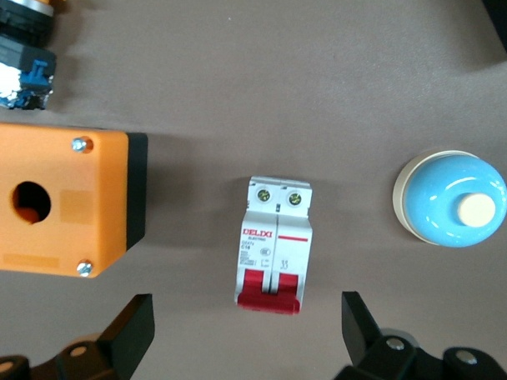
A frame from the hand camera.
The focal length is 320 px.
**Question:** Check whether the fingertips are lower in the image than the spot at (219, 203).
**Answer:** yes

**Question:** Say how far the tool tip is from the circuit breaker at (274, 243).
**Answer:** about 3.2 cm

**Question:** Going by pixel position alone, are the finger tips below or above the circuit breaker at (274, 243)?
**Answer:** below

